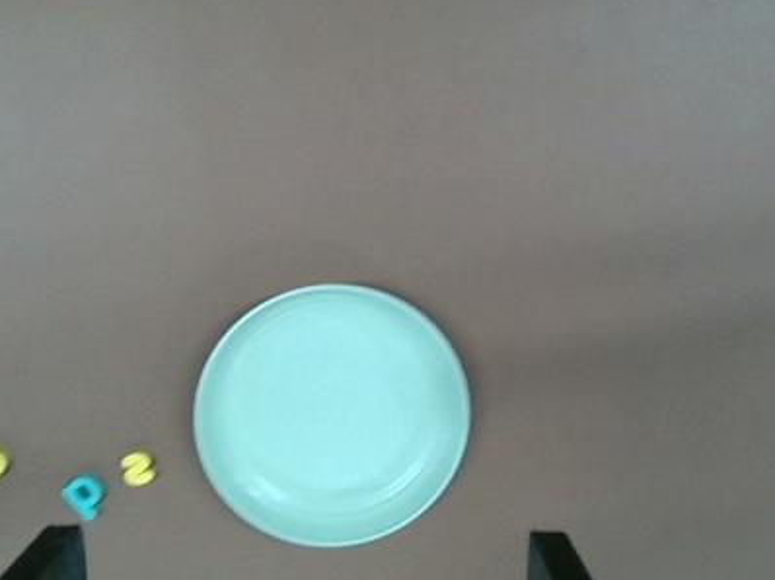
The axial distance from the jaws to the blue plate at 333,401 is 399 mm.
